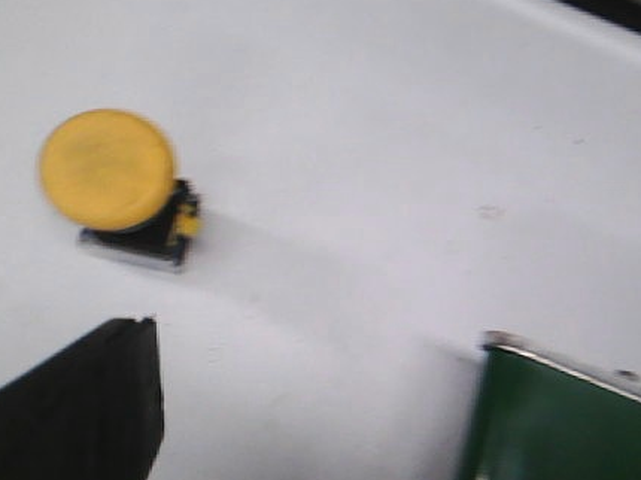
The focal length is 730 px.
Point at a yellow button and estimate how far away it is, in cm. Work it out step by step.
Location: (108, 164)
Endpoints: (107, 109), (107, 230)
Span in the image = 230 - 109 = 121 px
Actual span ~ 3.7 cm
Distance = focal length * actual span / span in the image = 730 * 3.7 / 121 = 22.3 cm
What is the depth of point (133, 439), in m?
0.090
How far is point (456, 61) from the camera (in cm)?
32.9
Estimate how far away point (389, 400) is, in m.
0.273
